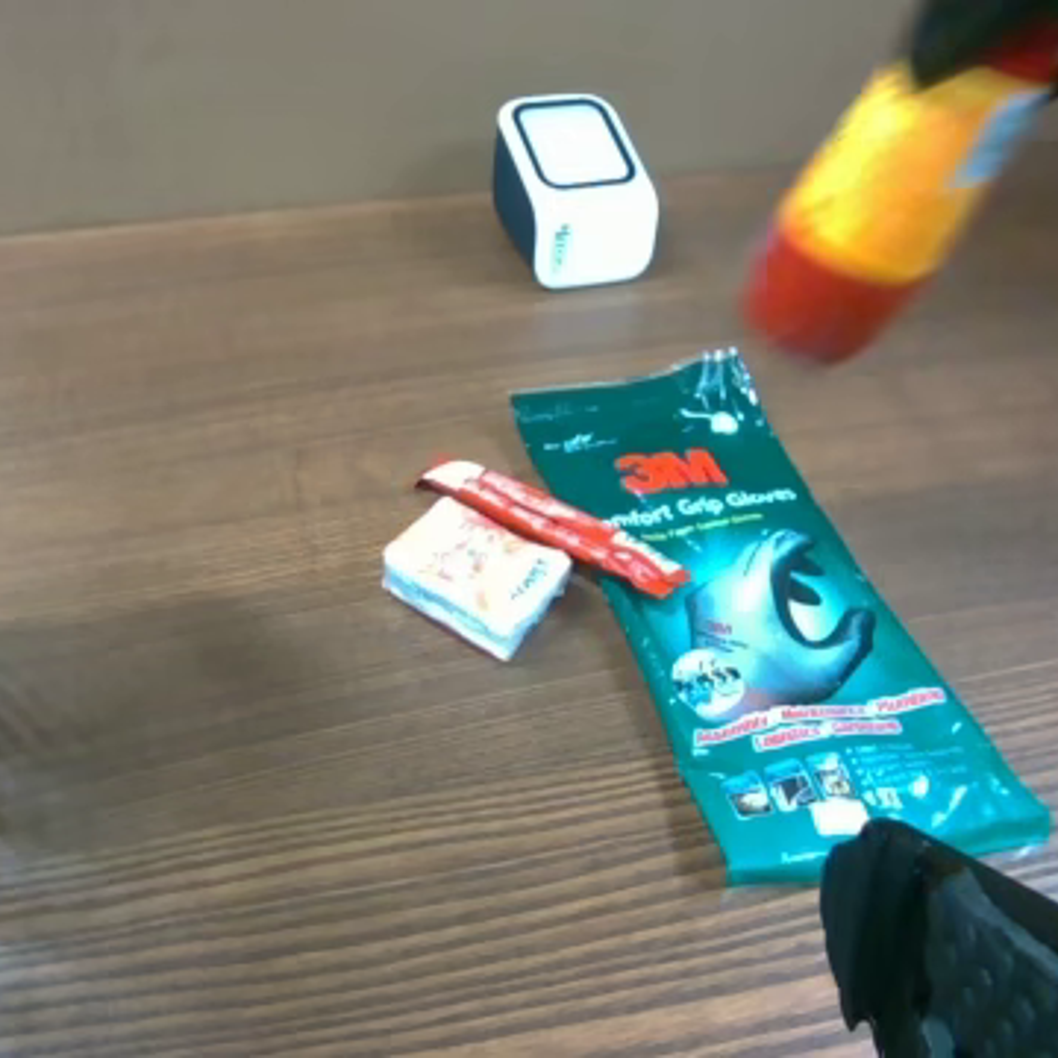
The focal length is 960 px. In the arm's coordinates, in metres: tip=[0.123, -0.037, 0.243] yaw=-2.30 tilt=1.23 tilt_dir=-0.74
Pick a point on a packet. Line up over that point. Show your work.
Packet: pixel (824, 736)
Where the gripper would land: below the image
Offset right in the image ~ 0.183 m
Offset up in the image ~ 0.172 m
Image right, in the arm's axes = (cos(yaw), sin(yaw)) = (cos(-2.30), sin(-2.30)) = (-0.666, -0.746)
Image up, in the arm's axes = (-sin(yaw), cos(yaw)) = (0.746, -0.666)
Move = offset right * image right + offset up * image up = 0.183 * (-0.666, -0.746) + 0.172 * (0.746, -0.666) = (0.006, -0.251) m
New position = tip + move = (0.123, -0.037) + (0.006, -0.251) = (0.129, -0.288) m
Length of the move = sqrt(0.006**2 + (-0.251)**2) = 0.251 m
Lined up to begin with (within 0.02 m)? 0.251 >= 0.02, so no
